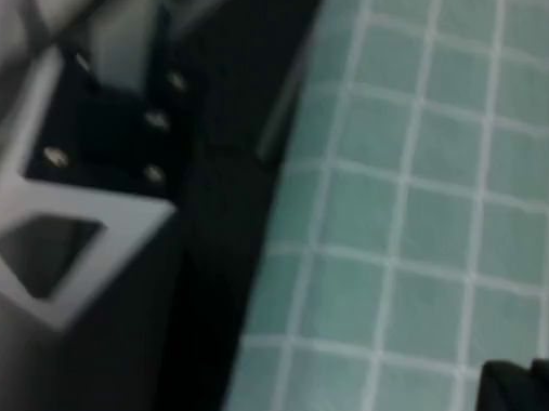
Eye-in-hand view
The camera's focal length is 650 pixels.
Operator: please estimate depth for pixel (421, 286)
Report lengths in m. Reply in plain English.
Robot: Pixel (421, 286) has a depth from the camera of 0.302 meters.
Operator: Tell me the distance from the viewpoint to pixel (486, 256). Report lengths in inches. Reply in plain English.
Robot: Pixel (486, 256) is at a depth of 12.4 inches.
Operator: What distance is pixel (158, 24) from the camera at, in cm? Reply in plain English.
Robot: Pixel (158, 24) lies at roughly 30.5 centimeters from the camera.
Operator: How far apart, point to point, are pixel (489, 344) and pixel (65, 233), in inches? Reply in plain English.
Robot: From pixel (489, 344) to pixel (65, 233) it is 7.9 inches.
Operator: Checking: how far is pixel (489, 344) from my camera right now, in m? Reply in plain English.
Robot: The estimated depth of pixel (489, 344) from the camera is 0.299 meters.
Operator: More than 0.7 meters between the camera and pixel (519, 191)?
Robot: no
